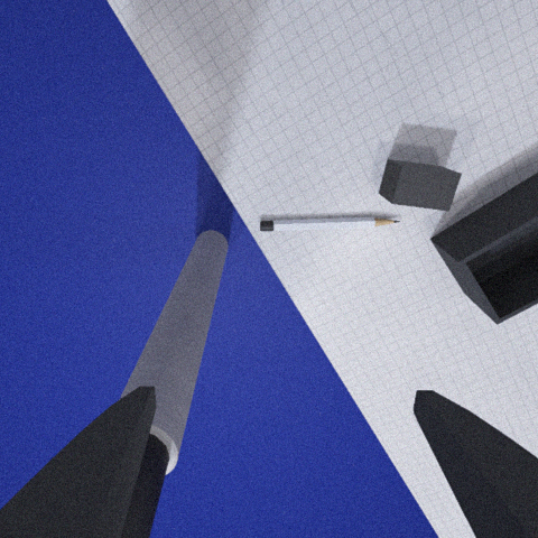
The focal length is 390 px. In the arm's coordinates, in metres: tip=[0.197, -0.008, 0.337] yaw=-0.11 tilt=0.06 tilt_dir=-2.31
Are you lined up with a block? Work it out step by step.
Block: at (419, 185)
Going straight down, the gripper lands at: (270, 208)
Offset right in the picture ~ 0.109 m
Offset up in the picture ~ 0.028 m
Picture right, in the arm's axes = (cos(yaw), sin(yaw)) = (cos(-0.11), sin(-0.11)) = (0.994, -0.110)
Picture up, in the arm's axes = (-sin(yaw), cos(yaw)) = (0.110, 0.994)
Move = offset right * picture right + offset up * picture up = 0.109 * (0.994, -0.110) + 0.028 * (0.110, 0.994) = (0.111, 0.016) m
New position = tip + move = (0.197, -0.008) + (0.111, 0.016) = (0.308, 0.008) m
Distance to move = sqrt(0.111**2 + 0.016**2) = 0.112 m
Lined up (within 0.02 m)? 0.112 >= 0.02, so no
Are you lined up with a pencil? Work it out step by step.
Pencil: at (323, 223)
Going straight down, the gripper lands at: (270, 208)
Offset right in the picture ~ 0.045 m
Offset up in the picture ~ -0.010 m
Picture right, in the arm's axes = (cos(yaw), sin(yaw)) = (cos(-0.11), sin(-0.11)) = (0.994, -0.110)
Picture up, in the arm's axes = (-sin(yaw), cos(yaw)) = (0.110, 0.994)
Move = offset right * picture right + offset up * picture up = 0.045 * (0.994, -0.110) + (-0.010) * (0.110, 0.994) = (0.044, -0.015) m
New position = tip + move = (0.197, -0.008) + (0.044, -0.015) = (0.241, -0.023) m
Distance to move = sqrt(0.044**2 + (-0.015)**2) = 0.046 m
Lined up (within 0.02 m)? 0.046 >= 0.02, so no
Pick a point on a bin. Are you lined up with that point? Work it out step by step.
Bin: at (529, 252)
Going straight down, the gripper lands at: (270, 208)
Offset right in the picture ~ 0.224 m
Offset up in the picture ~ -0.037 m
Picture right, in the arm's axes = (cos(yaw), sin(yaw)) = (cos(-0.11), sin(-0.11)) = (0.994, -0.110)
Picture up, in the arm's axes = (-sin(yaw), cos(yaw)) = (0.110, 0.994)
Move = offset right * picture right + offset up * picture up = 0.224 * (0.994, -0.110) + (-0.037) * (0.110, 0.994) = (0.219, -0.061) m
New position = tip + move = (0.197, -0.008) + (0.219, -0.061) = (0.416, -0.069) m
Distance to move = sqrt(0.219**2 + (-0.061)**2) = 0.227 m
Lined up (within 0.02 m)? 0.227 >= 0.02, so no
